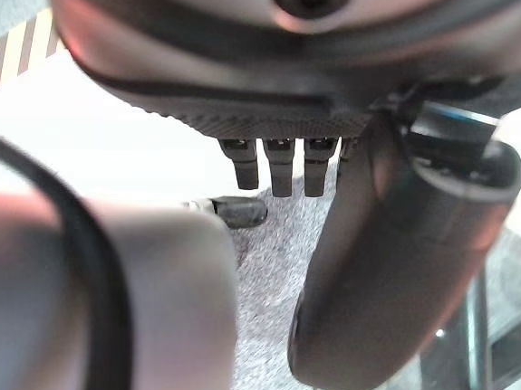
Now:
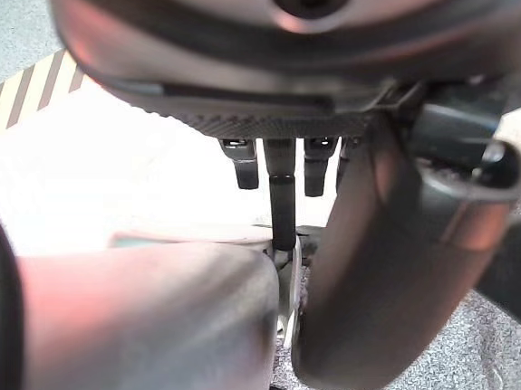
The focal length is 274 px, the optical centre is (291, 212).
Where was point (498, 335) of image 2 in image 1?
hidden
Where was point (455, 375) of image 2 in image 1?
hidden
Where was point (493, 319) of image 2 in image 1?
hidden
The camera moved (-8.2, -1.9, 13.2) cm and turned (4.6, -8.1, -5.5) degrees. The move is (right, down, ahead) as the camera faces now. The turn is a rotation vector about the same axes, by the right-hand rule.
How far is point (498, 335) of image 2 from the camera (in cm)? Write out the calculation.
In image 1: hidden, so can't triangulate
Estimated depth: about 50.3 cm
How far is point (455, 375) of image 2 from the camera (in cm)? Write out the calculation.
In image 1: hidden, so can't triangulate
Estimated depth: about 49.6 cm
